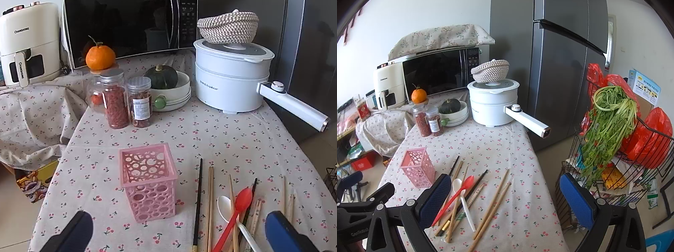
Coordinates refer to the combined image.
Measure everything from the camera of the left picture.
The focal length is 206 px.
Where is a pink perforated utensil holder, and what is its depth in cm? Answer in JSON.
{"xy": [149, 186], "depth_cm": 26.9}
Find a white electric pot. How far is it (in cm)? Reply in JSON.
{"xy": [232, 79], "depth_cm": 48.6}
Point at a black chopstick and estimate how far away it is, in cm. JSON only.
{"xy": [197, 218], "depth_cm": 32.5}
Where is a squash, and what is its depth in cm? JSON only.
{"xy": [169, 86], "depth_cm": 54.0}
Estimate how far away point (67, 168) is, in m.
0.406
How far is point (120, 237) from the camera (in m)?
0.298
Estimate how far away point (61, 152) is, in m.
0.677
